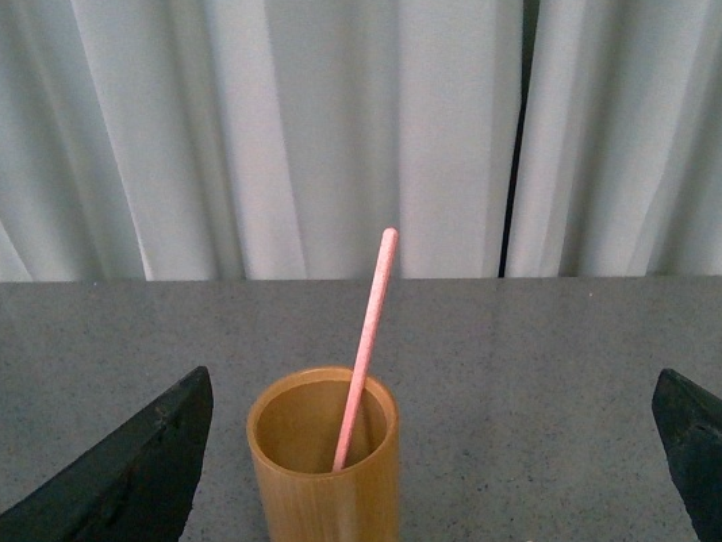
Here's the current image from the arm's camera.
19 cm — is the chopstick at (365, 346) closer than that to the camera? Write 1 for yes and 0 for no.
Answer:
0
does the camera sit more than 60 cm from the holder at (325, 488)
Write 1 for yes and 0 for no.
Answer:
0
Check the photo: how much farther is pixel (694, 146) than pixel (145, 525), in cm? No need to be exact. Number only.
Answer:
53
